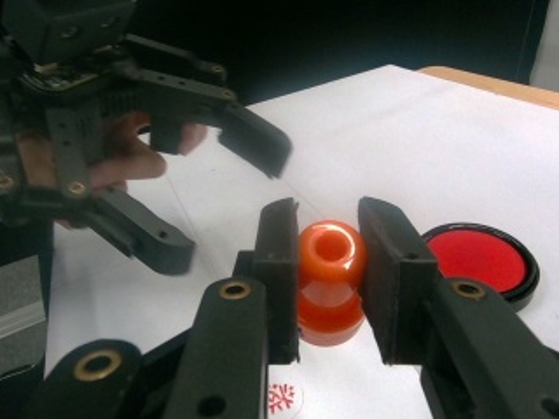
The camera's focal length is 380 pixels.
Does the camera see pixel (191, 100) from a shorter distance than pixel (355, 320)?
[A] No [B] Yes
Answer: [A]
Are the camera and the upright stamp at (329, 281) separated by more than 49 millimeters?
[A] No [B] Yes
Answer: [B]
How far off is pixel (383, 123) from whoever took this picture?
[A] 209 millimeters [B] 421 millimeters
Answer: [B]
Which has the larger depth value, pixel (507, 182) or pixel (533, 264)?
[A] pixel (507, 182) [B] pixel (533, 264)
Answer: [A]
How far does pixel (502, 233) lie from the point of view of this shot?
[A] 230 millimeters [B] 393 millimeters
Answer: [A]
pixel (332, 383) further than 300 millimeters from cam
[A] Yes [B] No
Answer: [B]
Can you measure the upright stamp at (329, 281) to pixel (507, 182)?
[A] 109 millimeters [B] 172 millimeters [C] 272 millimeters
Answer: [C]
